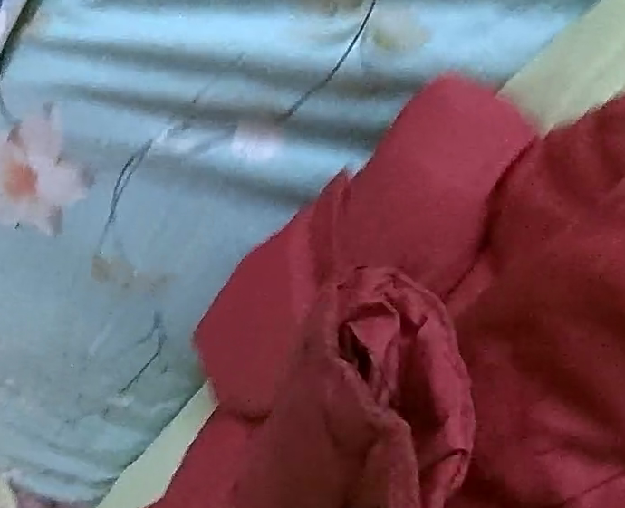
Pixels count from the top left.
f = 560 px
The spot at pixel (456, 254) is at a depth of 240 mm.
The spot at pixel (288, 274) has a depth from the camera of 327 mm.
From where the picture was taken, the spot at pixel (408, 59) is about 306 mm away.
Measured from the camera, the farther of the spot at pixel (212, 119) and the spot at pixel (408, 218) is the spot at pixel (212, 119).
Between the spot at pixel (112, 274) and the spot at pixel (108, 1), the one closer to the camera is the spot at pixel (108, 1).
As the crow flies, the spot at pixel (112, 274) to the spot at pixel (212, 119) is 158 mm.
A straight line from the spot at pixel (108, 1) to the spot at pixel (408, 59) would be 185 mm long.
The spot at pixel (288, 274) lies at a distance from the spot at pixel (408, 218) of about 97 mm.
